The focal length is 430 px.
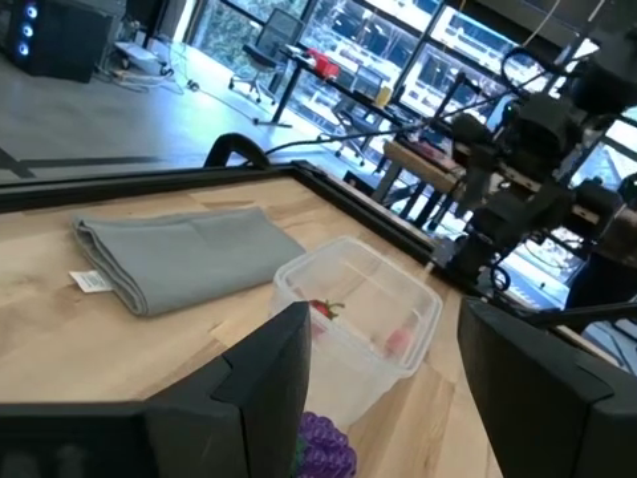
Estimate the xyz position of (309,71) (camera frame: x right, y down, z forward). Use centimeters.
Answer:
(-6.9, -143.2, 368.6)

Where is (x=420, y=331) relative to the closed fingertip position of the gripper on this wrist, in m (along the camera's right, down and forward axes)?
(0.072, 0.060, 0.261)

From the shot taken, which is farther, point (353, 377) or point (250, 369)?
point (353, 377)

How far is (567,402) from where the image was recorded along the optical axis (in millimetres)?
60

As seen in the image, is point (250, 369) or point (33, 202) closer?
point (250, 369)

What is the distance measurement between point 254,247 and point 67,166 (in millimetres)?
1985

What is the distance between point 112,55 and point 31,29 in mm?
896

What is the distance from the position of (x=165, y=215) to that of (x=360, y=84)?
345.3cm

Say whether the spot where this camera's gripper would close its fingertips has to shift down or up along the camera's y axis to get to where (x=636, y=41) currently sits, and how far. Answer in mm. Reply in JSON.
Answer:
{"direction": "up", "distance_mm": 205}

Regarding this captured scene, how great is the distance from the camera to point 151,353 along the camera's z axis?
0.309 m

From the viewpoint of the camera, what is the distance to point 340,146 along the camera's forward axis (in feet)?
12.332

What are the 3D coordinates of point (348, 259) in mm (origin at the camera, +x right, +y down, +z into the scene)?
(31, 21, 443)

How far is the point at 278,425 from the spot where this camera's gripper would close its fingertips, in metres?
0.043

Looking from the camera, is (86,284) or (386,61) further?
(386,61)

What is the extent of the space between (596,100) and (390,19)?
12.378ft

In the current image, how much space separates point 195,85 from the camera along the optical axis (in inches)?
165.45

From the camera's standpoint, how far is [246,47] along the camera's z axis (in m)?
4.224

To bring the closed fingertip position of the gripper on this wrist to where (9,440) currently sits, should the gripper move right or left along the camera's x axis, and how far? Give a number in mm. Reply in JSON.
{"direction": "left", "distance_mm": 42}

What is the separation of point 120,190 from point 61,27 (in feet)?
9.791

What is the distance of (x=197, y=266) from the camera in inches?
15.94

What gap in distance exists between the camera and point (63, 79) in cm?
298.4

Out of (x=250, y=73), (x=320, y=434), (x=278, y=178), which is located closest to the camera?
(x=320, y=434)

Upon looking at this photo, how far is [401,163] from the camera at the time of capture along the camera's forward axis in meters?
1.898

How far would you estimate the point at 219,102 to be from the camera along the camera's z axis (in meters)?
4.323

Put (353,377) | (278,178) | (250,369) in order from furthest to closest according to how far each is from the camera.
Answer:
(278,178), (353,377), (250,369)

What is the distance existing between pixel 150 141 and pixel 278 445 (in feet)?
9.842

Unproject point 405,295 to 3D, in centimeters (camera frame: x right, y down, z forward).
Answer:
(8.9, 5.7, 43.3)
